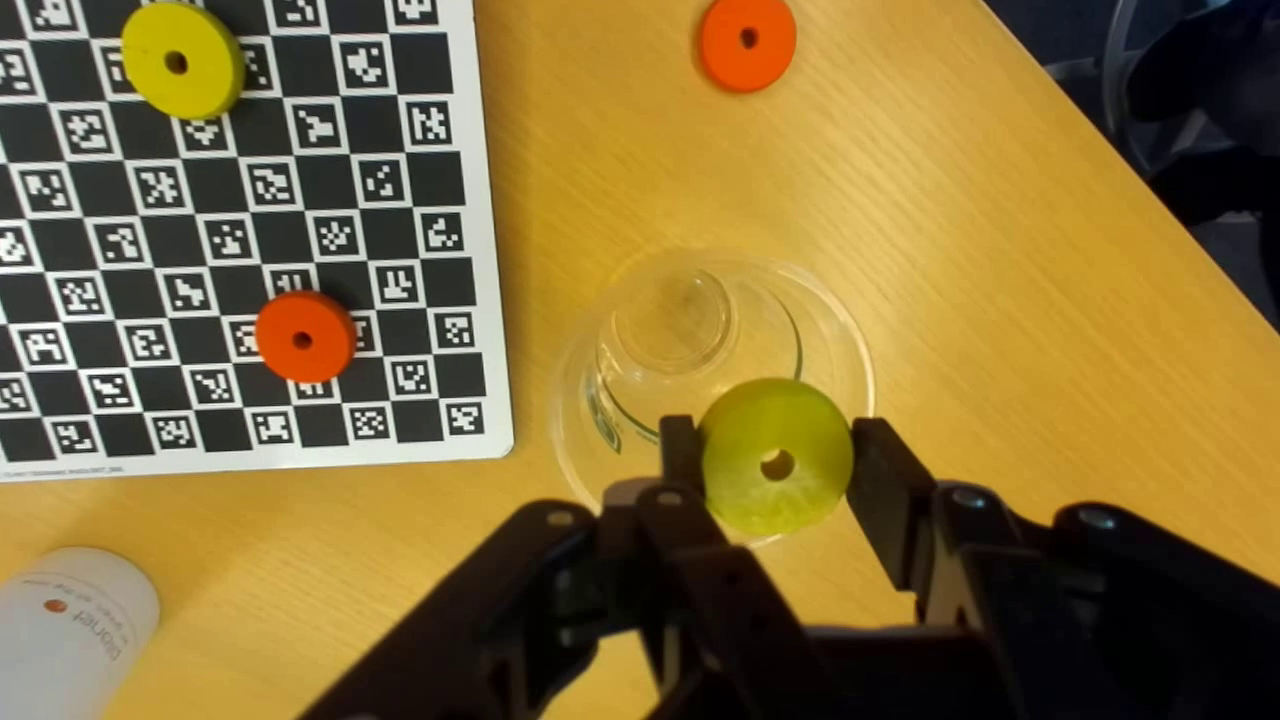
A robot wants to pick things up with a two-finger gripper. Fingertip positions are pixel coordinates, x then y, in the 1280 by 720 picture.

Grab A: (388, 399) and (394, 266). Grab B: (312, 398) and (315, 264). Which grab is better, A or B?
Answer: B

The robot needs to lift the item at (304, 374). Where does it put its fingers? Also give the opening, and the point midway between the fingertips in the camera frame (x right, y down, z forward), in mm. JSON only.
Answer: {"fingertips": [[249, 278], [368, 381]], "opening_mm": 59, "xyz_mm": [-132, -13, 291]}

